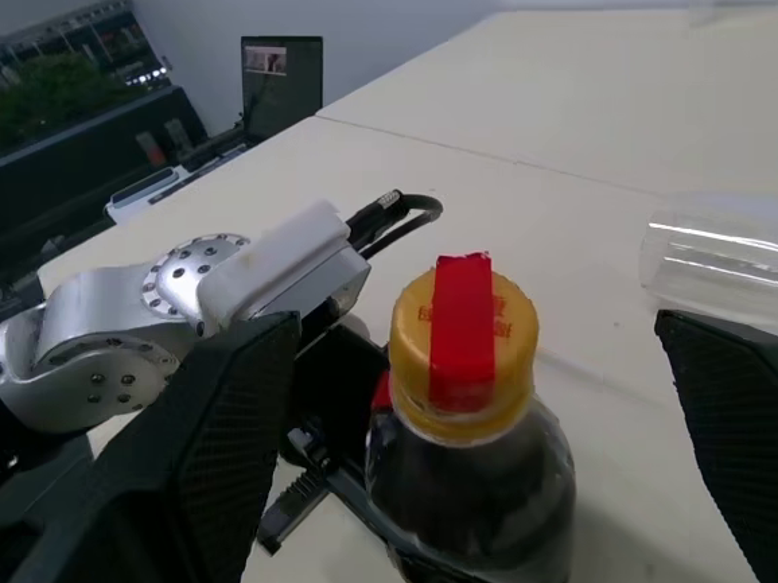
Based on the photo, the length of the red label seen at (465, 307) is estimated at 3 centimetres.
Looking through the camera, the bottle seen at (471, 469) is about 11 centimetres away.
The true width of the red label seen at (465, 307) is 1 centimetre.
